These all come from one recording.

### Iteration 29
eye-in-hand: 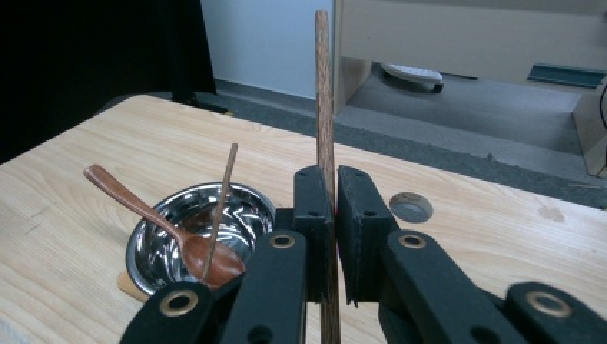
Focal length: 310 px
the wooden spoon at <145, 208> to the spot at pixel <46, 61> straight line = 132.5 cm.

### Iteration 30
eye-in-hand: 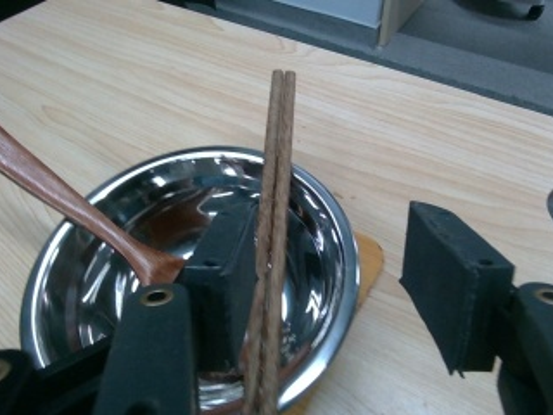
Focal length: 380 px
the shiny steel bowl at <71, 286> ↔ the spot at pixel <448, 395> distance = 17.2 cm.
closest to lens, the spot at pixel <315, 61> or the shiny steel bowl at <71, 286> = The shiny steel bowl at <71, 286>.
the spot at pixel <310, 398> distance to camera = 16.7 cm.

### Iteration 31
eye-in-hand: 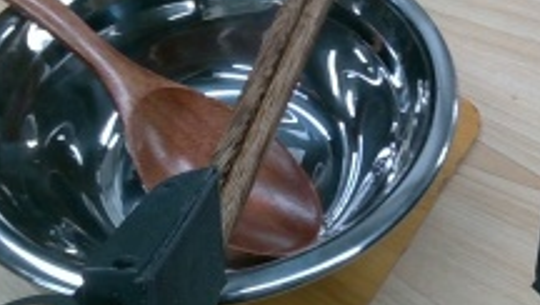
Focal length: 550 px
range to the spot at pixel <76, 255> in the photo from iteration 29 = 32.7 cm.
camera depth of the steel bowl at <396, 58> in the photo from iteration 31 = 16.2 cm.
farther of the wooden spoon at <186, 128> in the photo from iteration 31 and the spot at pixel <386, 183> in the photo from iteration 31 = The wooden spoon at <186, 128> in the photo from iteration 31.
